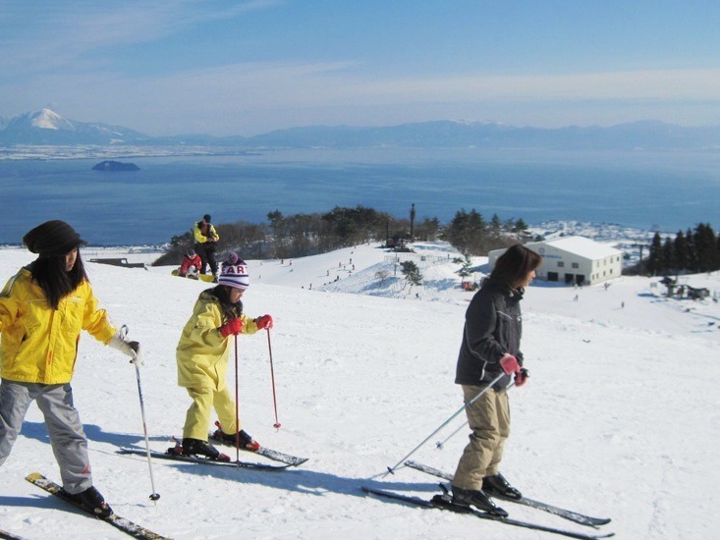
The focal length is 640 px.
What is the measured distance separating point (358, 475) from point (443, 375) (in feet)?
11.9

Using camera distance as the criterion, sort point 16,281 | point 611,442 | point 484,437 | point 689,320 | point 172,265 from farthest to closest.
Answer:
point 172,265 → point 689,320 → point 611,442 → point 484,437 → point 16,281

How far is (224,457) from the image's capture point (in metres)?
4.45

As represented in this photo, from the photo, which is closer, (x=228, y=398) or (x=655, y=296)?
(x=228, y=398)

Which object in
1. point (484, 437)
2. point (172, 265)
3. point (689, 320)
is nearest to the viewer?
point (484, 437)

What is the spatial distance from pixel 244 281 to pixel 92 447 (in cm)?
154

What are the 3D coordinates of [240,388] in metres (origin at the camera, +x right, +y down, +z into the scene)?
(-1.22, 1.20, 6.52)

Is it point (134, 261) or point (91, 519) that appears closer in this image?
point (91, 519)

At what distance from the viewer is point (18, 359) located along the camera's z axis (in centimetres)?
302

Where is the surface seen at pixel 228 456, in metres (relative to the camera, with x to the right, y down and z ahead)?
(-0.94, 1.33, 4.60)

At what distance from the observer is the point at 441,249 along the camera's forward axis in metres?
56.8

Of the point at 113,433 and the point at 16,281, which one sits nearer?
the point at 16,281

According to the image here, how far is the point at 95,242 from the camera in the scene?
6273 cm

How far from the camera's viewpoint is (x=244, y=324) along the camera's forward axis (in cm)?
447

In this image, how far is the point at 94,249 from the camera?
5142 cm

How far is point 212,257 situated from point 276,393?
9069mm

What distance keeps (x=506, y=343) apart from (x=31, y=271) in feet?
8.95

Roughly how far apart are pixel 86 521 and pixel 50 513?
21cm

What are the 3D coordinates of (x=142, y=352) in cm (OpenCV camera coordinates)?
(-254, 97, 742)

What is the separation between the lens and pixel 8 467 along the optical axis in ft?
12.2

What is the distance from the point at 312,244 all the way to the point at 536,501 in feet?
191

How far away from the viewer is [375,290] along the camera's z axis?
3648 cm

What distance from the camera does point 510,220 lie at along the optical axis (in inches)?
3138
